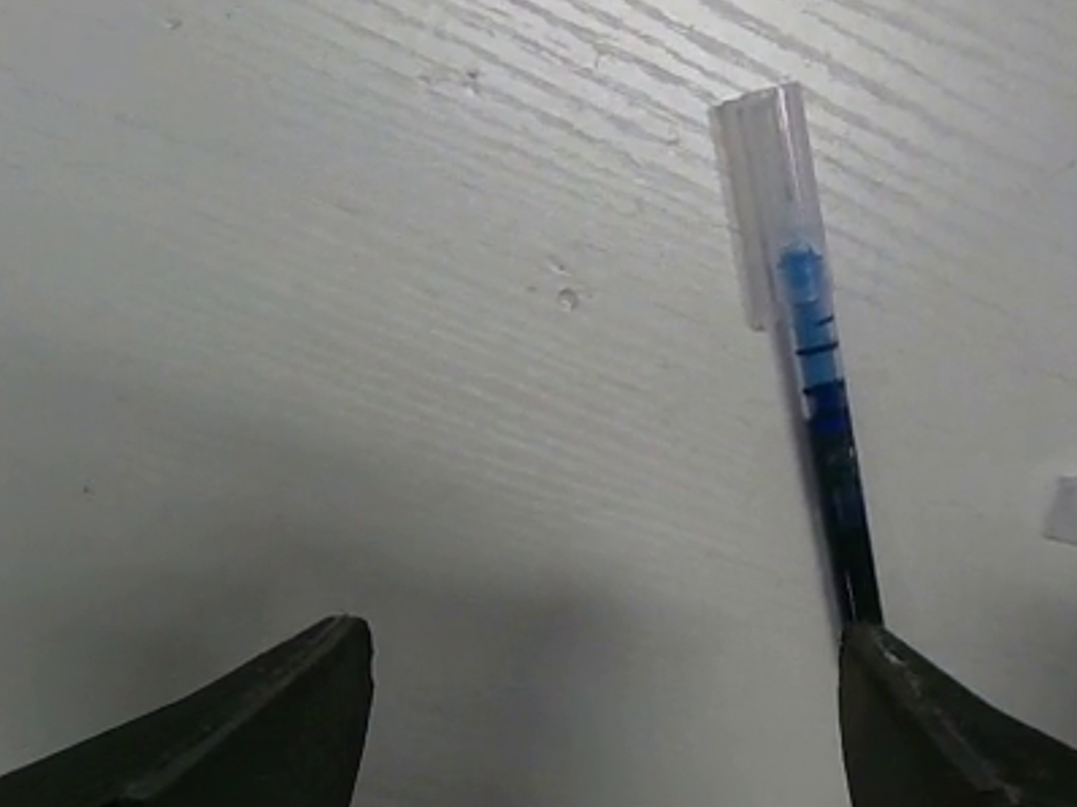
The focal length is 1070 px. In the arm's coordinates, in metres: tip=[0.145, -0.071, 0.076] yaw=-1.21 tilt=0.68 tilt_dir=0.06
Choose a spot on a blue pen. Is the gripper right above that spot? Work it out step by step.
Blue pen: pixel (761, 131)
Going straight down, the gripper lands at: (534, 525)
Offset right in the image ≈ 0.044 m
Offset up in the image ≈ 0.075 m
Image right, in the arm's axes = (cos(yaw), sin(yaw)) = (cos(-1.21), sin(-1.21)) = (0.353, -0.936)
Image up, in the arm's axes = (-sin(yaw), cos(yaw)) = (0.936, 0.353)
Move = offset right × image right + offset up × image up = 0.044 × (0.353, -0.936) + 0.075 × (0.936, 0.353) = (0.086, -0.015) m
New position = tip + move = (0.145, -0.071) + (0.086, -0.015) = (0.231, -0.086) m
Length of the move = √(0.086² + (-0.015)²) = 0.087 m
Lined up (within 0.02 m)? 0.087 ≥ 0.02, so no
